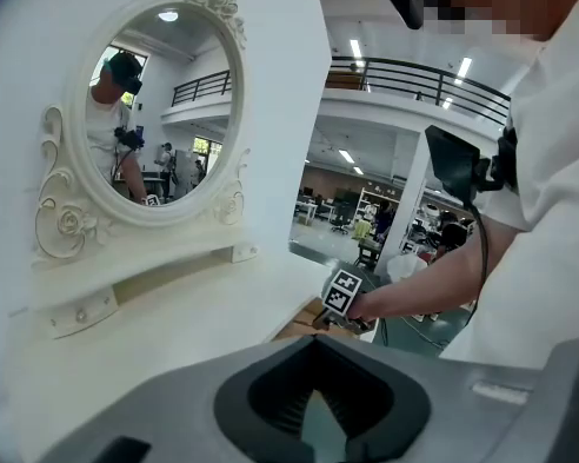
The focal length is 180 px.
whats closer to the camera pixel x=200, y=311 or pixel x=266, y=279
The nearer one is pixel x=200, y=311.

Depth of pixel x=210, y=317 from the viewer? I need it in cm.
Depth: 38.9 centimetres.

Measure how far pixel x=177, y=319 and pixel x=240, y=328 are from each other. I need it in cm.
15.2 centimetres

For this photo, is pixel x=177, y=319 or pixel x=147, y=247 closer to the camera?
Pixel x=177, y=319 is in front.

